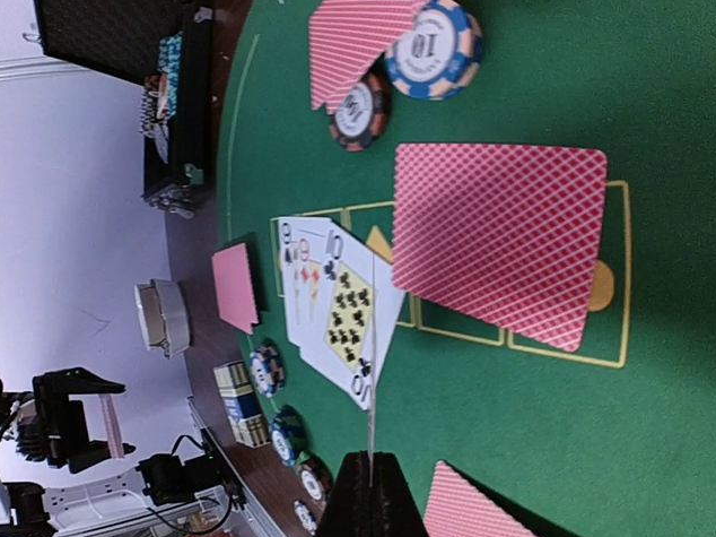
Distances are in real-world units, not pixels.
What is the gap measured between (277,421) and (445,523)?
162 mm

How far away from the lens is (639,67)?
76 mm

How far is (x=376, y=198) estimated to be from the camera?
0.567 feet

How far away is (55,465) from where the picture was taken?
0.924ft

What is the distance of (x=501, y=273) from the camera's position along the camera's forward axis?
0.126 meters

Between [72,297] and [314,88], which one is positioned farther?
[72,297]

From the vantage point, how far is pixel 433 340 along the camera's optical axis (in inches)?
6.23

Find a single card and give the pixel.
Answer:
(373, 430)

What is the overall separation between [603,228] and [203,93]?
0.384 meters

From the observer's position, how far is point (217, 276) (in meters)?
0.358

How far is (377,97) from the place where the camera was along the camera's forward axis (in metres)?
0.153

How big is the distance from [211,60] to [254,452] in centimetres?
45.0

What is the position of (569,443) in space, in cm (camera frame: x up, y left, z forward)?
(-6.1, -7.4, 11.0)

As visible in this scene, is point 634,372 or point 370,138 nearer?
point 634,372

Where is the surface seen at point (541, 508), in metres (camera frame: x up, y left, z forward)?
(-0.096, -0.073, 0.120)

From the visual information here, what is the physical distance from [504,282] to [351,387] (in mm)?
121

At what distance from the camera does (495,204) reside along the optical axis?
12.4 cm

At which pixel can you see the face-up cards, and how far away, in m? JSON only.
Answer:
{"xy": [337, 315], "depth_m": 0.213}

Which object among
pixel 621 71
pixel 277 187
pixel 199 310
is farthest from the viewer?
pixel 199 310
